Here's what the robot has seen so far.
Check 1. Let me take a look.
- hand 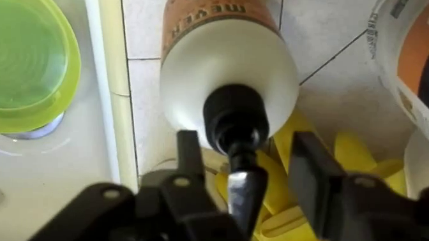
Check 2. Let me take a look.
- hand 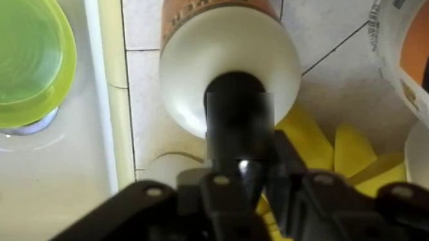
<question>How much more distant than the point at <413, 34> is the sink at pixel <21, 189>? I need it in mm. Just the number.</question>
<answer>321</answer>
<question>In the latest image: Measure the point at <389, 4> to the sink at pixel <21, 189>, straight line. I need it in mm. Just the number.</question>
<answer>495</answer>
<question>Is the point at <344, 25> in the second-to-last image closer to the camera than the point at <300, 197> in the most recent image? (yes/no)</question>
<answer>No</answer>
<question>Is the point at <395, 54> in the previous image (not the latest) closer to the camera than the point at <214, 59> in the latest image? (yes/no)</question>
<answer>No</answer>
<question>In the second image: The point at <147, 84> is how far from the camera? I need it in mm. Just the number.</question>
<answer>346</answer>
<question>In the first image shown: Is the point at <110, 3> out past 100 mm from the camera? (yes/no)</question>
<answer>Yes</answer>
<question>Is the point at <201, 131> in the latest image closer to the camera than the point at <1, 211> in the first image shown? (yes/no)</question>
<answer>Yes</answer>
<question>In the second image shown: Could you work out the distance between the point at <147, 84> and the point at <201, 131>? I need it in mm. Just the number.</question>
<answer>134</answer>
